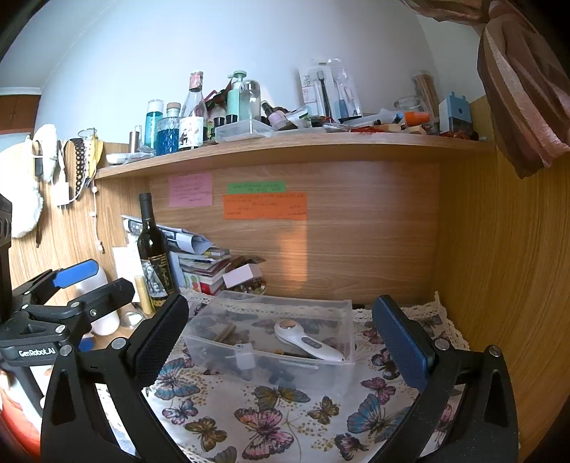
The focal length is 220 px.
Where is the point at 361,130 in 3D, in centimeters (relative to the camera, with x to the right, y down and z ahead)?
(10.2, -13.2, 23.7)

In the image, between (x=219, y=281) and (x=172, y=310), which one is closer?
(x=172, y=310)

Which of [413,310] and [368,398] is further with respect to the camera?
[413,310]

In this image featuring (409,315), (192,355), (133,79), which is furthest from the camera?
(133,79)

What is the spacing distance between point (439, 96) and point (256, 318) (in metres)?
0.632

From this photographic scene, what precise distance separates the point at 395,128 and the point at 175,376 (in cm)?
47.9

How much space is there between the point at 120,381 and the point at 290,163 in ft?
1.561

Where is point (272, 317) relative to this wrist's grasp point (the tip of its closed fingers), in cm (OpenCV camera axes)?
(-1.6, 13.7, 32.2)

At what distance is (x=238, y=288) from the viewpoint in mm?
489

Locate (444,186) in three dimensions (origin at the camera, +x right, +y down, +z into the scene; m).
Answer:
(0.354, -0.108, 0.367)

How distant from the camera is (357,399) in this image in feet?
0.747

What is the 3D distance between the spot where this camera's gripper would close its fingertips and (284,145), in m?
0.196

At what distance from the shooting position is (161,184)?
1.826ft

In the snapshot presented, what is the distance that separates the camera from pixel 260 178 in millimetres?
490

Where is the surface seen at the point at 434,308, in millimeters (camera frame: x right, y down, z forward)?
(330, 155, 368)

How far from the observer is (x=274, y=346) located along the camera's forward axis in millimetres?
361

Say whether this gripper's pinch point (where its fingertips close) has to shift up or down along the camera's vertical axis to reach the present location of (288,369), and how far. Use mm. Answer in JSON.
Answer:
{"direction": "down", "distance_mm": 138}

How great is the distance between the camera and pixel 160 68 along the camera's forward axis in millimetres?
486

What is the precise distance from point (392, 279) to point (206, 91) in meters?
0.687

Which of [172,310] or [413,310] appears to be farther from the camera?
[413,310]

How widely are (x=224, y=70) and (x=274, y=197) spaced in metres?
0.389

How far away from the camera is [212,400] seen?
0.237 m

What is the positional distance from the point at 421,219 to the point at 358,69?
1.258 feet

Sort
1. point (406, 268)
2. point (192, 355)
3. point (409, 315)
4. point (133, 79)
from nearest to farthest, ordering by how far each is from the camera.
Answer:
point (192, 355), point (409, 315), point (406, 268), point (133, 79)

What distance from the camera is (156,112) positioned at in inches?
15.93

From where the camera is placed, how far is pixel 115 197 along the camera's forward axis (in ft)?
1.467

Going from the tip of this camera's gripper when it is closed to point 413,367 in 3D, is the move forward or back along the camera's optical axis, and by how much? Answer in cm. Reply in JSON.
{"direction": "back", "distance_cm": 6.9}
